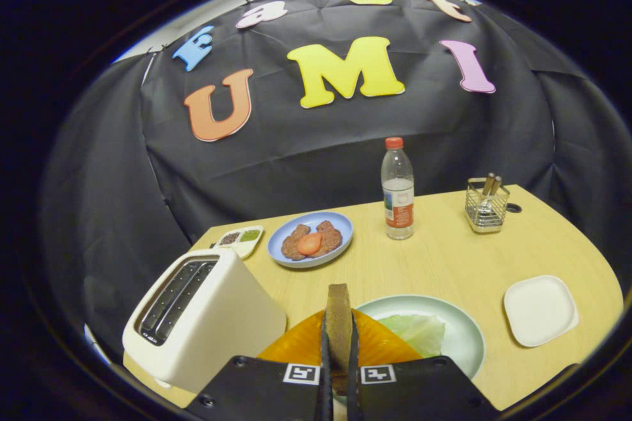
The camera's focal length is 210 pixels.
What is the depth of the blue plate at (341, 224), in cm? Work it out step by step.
Real size ≈ 21.4 cm
Edge pixels: (270, 256), (352, 224)
Apparent size = √((352 − 270)² + (256 − 224)²) = 88 px
Distance from the camera = focal length × real size ÷ apparent size = 210 × 21.4 ÷ 88 = 51.1 cm
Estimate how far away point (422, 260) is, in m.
0.37
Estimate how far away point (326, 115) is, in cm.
60.8
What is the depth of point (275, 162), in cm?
68.1
